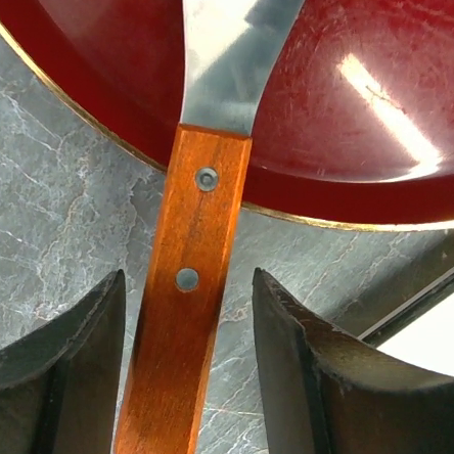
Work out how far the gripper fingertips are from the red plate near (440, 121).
4.1 inches.
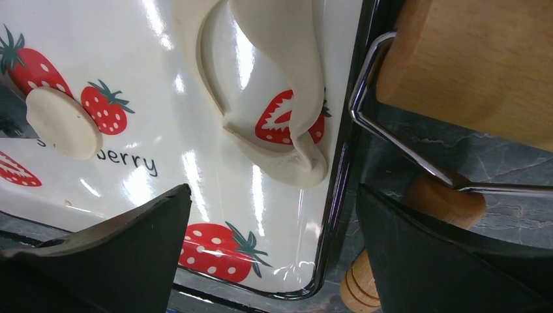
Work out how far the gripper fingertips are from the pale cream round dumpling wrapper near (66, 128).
6.0 inches.
